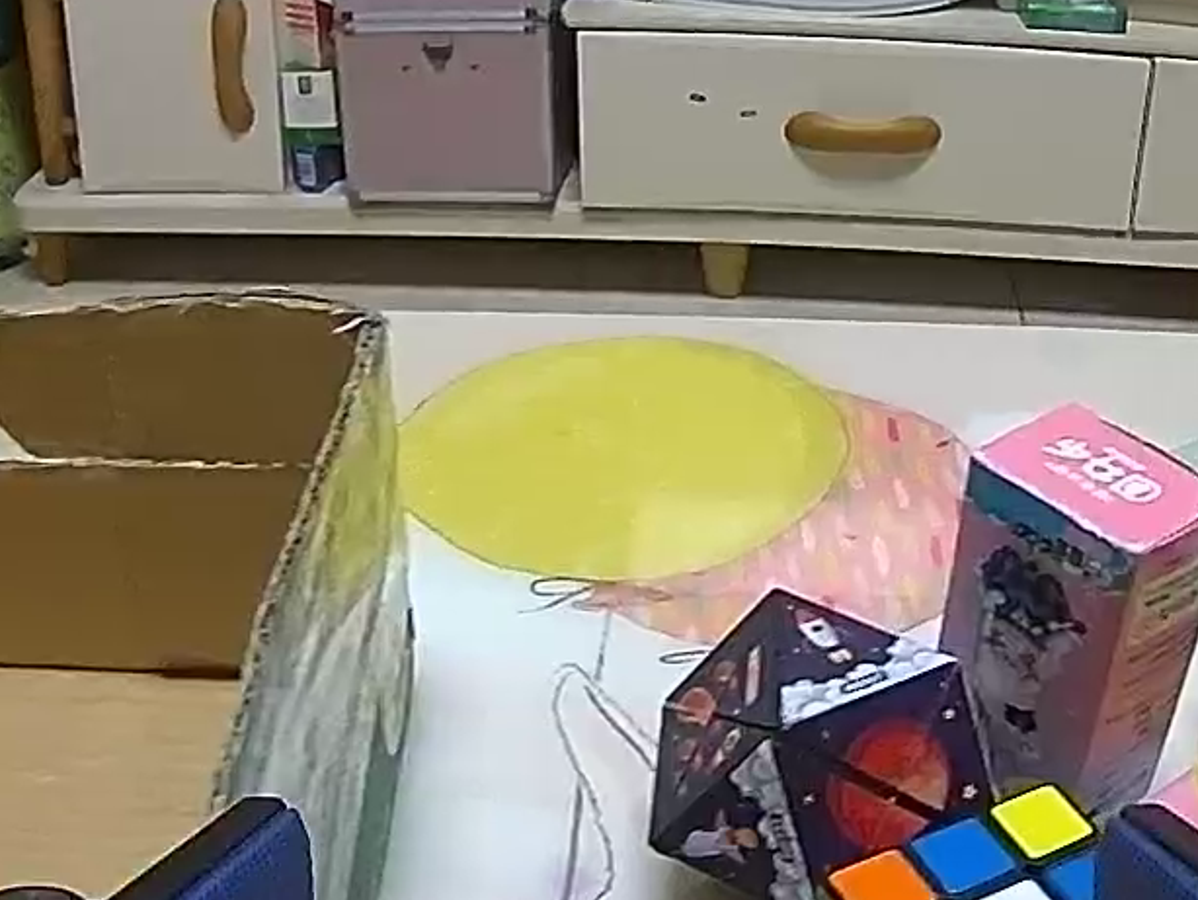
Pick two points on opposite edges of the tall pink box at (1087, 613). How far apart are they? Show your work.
Physical size ≈ 5.1 cm
Endpoints: (953, 573), (1194, 645)
Size in the image = sqrt((1194 - 953)^2 + (645 - 573)^2) = 252 px
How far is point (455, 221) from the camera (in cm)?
137.3
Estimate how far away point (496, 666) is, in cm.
35.5
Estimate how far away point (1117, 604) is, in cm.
26.6
